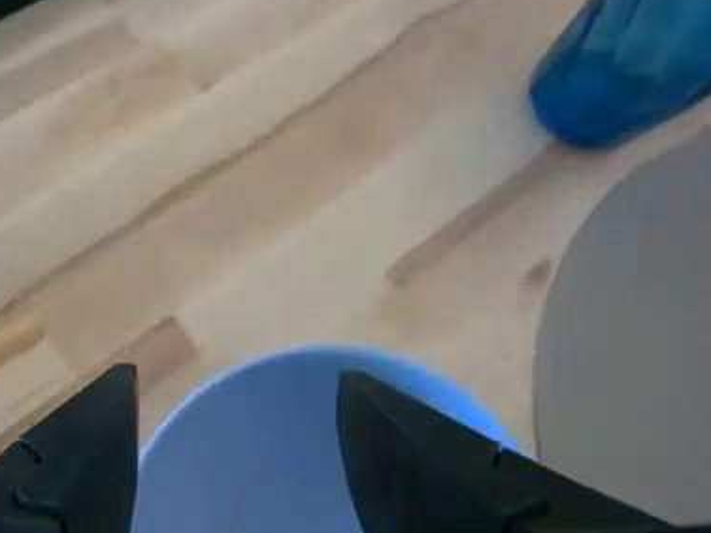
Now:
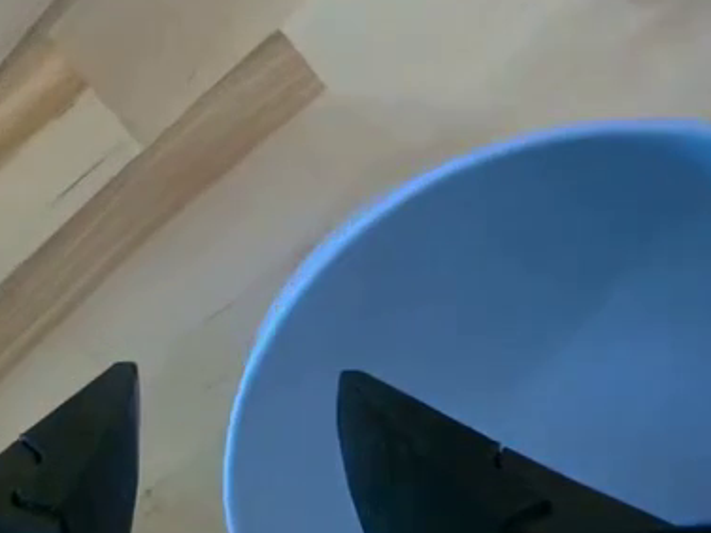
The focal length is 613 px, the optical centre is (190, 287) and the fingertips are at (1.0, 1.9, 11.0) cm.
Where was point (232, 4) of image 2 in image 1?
[146, 297]
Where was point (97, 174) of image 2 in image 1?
[42, 392]
